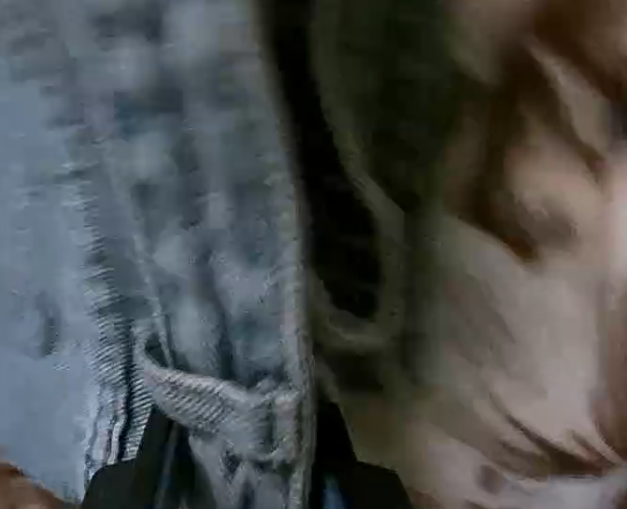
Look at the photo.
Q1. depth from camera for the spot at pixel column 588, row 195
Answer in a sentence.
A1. From the viewpoint of this photo, the spot at pixel column 588, row 195 is 3.9in away.

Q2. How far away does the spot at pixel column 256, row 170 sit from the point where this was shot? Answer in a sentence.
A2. From where the picture was taken, the spot at pixel column 256, row 170 is about 3.4in away.

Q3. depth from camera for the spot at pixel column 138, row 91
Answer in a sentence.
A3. The distance from the camera to the spot at pixel column 138, row 91 comes out to 3.6in.

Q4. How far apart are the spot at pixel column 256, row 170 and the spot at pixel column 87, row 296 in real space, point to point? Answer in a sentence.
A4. distance from the spot at pixel column 256, row 170 to the spot at pixel column 87, row 296 is roughly 2.5in

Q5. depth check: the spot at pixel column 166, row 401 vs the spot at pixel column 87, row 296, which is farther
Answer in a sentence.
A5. Ranking the spot at pixel column 166, row 401 and the spot at pixel column 87, row 296 by depth, the farther comes out as the spot at pixel column 87, row 296.

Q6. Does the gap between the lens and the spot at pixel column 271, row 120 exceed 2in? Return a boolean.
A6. True

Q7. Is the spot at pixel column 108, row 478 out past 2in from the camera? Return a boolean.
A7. True

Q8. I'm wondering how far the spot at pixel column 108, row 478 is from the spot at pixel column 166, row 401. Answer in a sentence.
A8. The real-world distance between the spot at pixel column 166, row 401 and the spot at pixel column 108, row 478 is approximately 0.9in.

